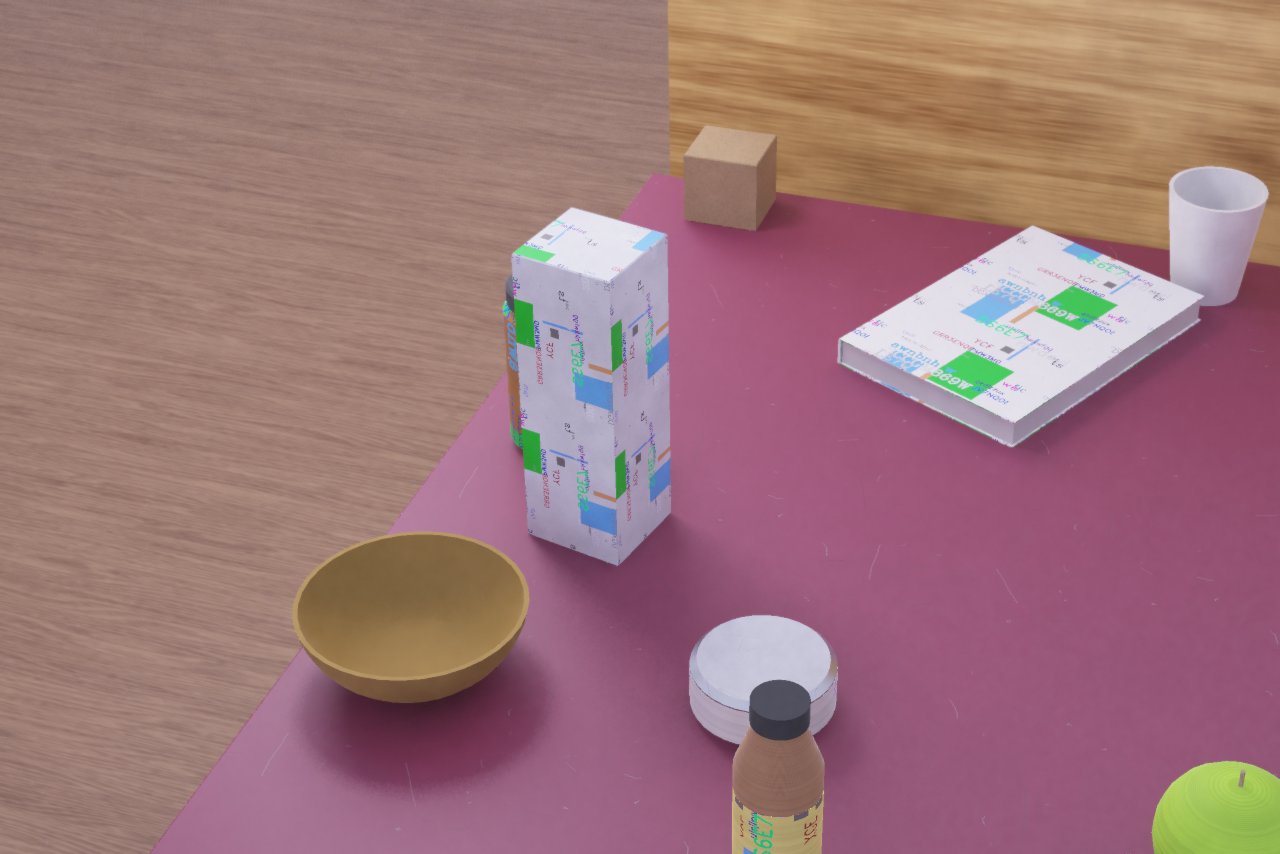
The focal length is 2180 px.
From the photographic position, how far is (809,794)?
107.3cm

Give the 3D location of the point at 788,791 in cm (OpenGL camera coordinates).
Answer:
(7.3, -17.9, -106.6)

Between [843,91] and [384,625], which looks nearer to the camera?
[384,625]

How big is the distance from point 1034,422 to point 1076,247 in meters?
0.226

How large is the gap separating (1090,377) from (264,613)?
1214 mm

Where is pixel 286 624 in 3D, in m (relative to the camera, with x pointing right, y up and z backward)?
(-0.396, -0.221, -2.437)

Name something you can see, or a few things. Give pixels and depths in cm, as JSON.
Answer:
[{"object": "bowl", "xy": [411, 615], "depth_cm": 133.3}, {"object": "book", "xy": [1020, 334], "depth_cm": 155.8}]

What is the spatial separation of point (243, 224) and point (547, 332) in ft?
6.514

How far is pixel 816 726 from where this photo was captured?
1236 mm

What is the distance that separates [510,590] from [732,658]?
0.148 metres

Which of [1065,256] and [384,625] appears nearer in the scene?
[384,625]

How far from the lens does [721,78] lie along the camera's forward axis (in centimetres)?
183.5

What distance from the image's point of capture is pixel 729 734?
4.042ft

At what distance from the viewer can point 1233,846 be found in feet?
3.554

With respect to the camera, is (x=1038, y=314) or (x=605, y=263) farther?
(x=1038, y=314)

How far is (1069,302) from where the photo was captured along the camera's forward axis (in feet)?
5.226

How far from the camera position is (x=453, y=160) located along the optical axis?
3.362 meters

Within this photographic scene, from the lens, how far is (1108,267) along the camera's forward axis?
1.634 m
